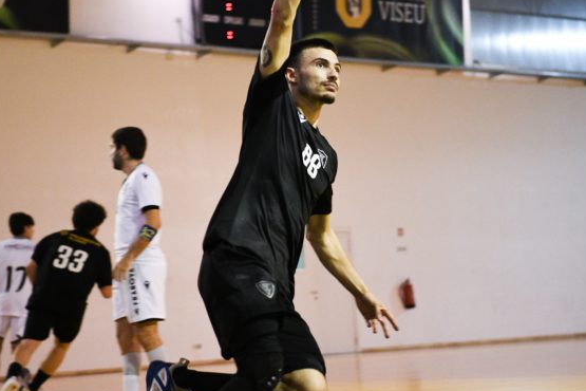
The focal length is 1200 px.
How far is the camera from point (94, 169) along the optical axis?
1848 centimetres

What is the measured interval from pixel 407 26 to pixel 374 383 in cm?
1090

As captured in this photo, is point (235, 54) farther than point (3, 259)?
Yes

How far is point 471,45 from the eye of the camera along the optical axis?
23641 mm

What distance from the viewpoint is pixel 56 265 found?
34.9 feet

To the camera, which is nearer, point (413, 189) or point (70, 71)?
point (70, 71)

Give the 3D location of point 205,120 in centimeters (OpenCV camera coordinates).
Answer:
(-145, -123, 1977)

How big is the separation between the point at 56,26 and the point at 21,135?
1.79m

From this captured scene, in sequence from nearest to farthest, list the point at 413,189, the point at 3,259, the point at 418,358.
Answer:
the point at 3,259 → the point at 418,358 → the point at 413,189

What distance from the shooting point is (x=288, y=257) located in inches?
190

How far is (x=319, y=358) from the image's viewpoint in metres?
4.78

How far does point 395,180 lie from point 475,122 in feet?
7.83

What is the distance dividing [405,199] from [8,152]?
7723mm

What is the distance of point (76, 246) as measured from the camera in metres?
10.6

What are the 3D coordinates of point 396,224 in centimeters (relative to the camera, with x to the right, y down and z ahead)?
(187, 53, 2187)

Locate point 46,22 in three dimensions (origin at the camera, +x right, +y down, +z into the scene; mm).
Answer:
(-3755, -2637, 18123)

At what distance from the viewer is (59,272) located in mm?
10627

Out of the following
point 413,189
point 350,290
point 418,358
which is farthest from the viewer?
point 413,189

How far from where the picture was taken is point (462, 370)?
14.3 metres

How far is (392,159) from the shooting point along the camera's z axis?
866 inches

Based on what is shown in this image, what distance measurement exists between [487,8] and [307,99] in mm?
19650

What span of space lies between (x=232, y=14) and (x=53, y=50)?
9.78 feet

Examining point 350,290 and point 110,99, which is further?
point 110,99
